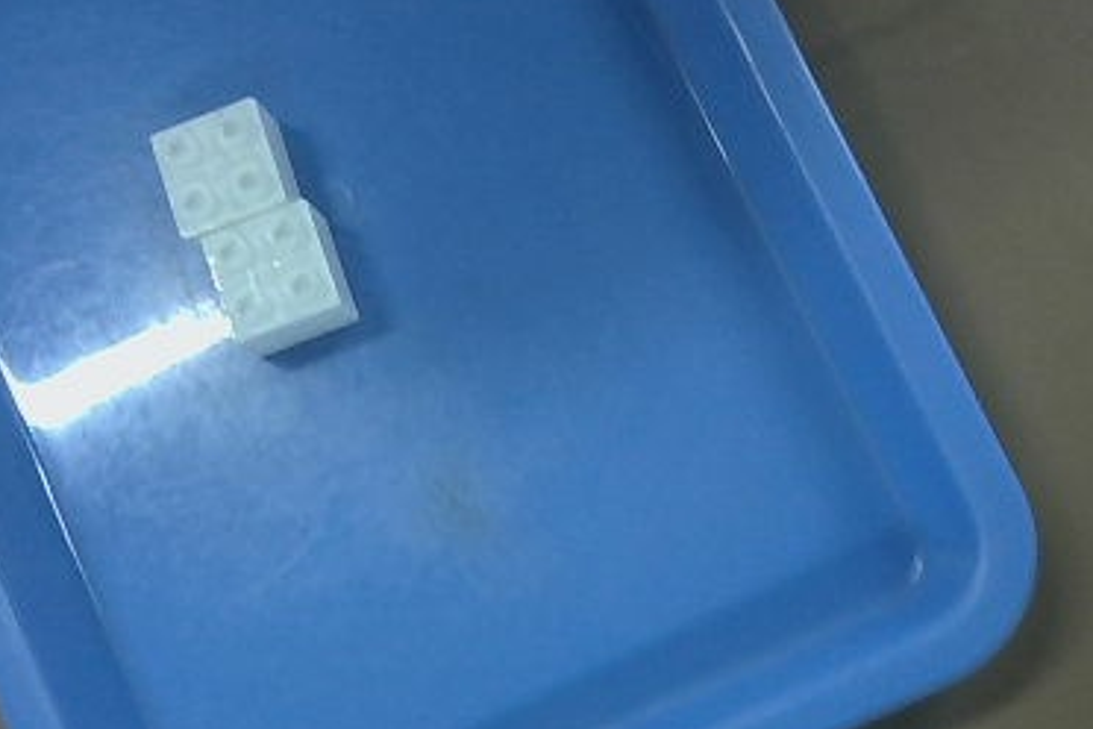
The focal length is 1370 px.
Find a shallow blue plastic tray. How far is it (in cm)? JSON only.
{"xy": [380, 615], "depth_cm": 38.6}
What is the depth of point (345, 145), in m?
0.397
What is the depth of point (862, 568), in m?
0.373
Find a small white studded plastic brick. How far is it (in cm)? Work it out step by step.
Position in the image: (224, 160)
Edge pixels: (167, 189), (282, 145)
Size in pixels = √((282 − 167)² + (189 − 145)²) = 123 px
True size ≈ 3.5 cm
Depth = focal length × true size ÷ size in pixels = 1370 × 3.5 ÷ 123 = 39.0 cm
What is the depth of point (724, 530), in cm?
37.8
